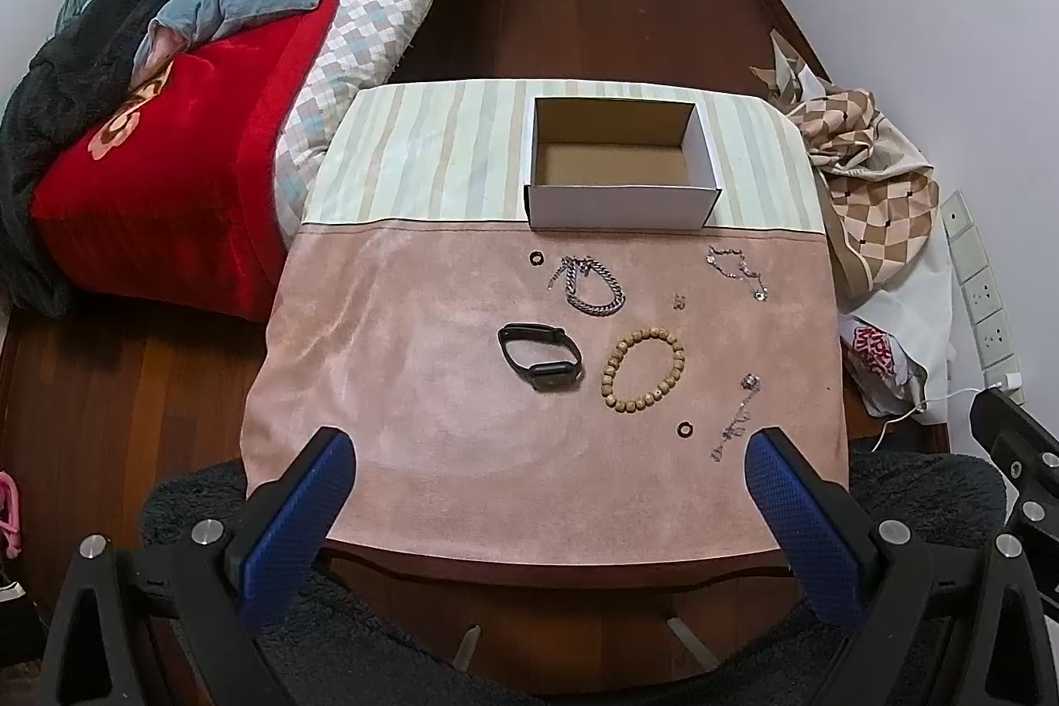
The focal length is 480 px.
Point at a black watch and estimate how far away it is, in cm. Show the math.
Pixel: (545, 376)
Opposite edges: (539, 324), (539, 390)
Apparent size = 390 - 324 = 66 px
Physical size ≈ 5.8 cm
Distance from the camera = focal length × physical size / apparent size = 480 × 5.8 / 66 = 42.2 cm
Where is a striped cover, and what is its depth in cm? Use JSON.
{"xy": [417, 152], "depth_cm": 52.0}
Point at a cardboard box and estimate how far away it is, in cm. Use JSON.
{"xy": [610, 163], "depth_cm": 50.8}
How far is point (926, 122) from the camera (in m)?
0.751
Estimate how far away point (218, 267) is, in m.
0.578
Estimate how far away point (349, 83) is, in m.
0.577
